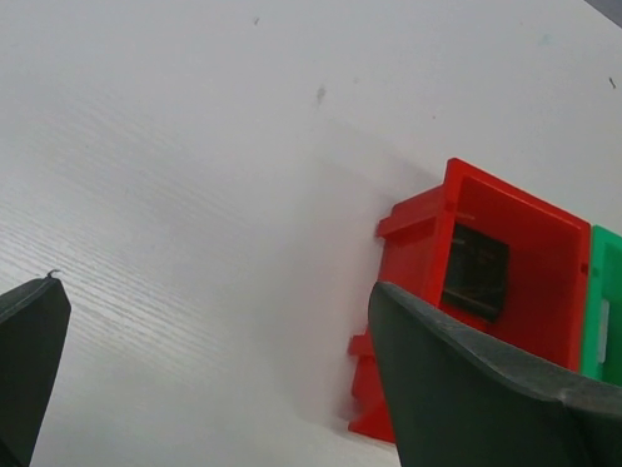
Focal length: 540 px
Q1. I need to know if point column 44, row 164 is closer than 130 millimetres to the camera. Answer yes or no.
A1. no

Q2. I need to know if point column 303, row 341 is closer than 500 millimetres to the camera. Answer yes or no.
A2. yes

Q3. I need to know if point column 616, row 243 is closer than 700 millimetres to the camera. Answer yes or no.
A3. yes

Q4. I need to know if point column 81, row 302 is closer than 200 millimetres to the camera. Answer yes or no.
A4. no

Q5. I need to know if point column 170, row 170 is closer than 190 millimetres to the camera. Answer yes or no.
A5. no

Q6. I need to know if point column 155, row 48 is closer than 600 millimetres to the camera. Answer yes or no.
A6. yes

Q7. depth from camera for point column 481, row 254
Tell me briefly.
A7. Estimated at 427 millimetres.

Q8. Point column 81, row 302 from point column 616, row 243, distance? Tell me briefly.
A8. approx 360 millimetres

